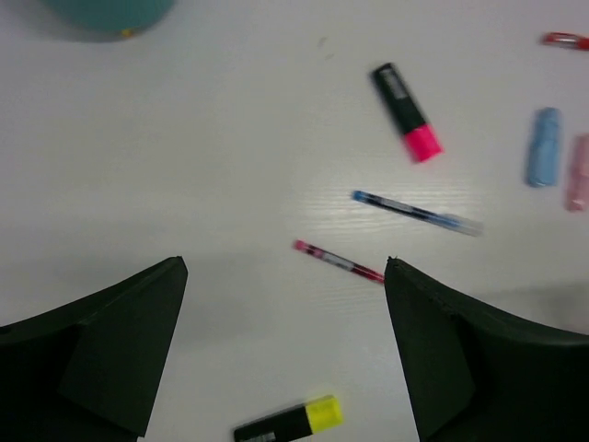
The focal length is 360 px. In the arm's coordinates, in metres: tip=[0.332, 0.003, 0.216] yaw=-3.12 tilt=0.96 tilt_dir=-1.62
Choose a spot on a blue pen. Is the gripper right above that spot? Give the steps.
Blue pen: at (455, 223)
Going straight down, the gripper lands at: (268, 259)
Offset right in the picture: about 0.193 m
Offset up in the picture: about 0.035 m
Picture right, in the arm's axes = (cos(yaw), sin(yaw)) = (cos(-3.12), sin(-3.12)) = (-1.000, -0.022)
Picture up, in the arm's axes = (-sin(yaw), cos(yaw)) = (0.022, -1.000)
Move = offset right * picture right + offset up * picture up = 0.193 * (-1.000, -0.022) + 0.035 * (0.022, -1.000) = (-0.192, -0.039) m
Target = tip + move = (0.332, 0.003) + (-0.192, -0.039) = (0.140, -0.036) m
Distance to move = sqrt((-0.192)^2 + (-0.039)^2) = 0.196 m
Lined up (within 0.02 m)? 0.196 >= 0.02, so no
